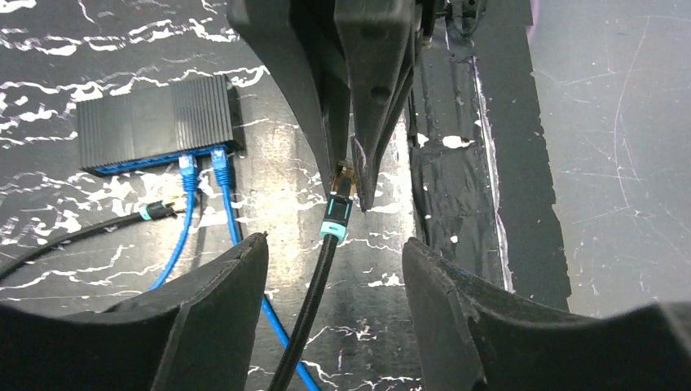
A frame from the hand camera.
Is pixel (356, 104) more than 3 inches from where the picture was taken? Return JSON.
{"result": true}
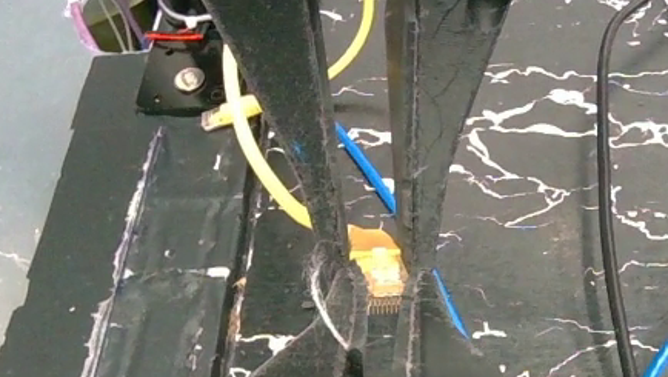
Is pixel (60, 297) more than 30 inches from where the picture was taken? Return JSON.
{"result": false}
